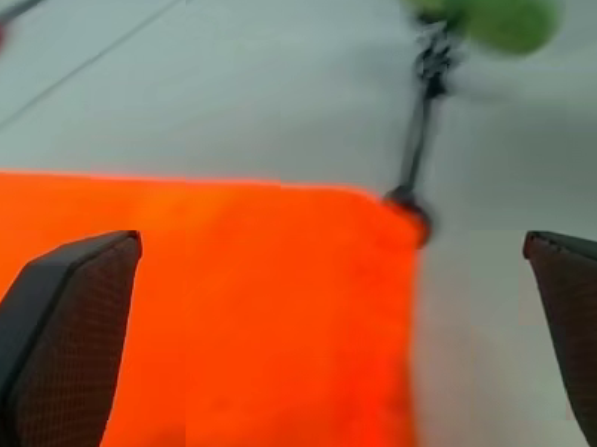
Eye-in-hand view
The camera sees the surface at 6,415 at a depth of 59 millimeters.
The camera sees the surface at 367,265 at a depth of 173 millimeters.
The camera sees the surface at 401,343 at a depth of 159 millimeters.
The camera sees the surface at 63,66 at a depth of 352 millimeters.
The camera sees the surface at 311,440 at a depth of 136 millimeters.
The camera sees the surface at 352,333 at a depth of 157 millimeters.
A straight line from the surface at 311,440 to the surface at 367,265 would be 56 millimeters long.
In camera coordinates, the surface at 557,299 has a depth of 95 millimeters.
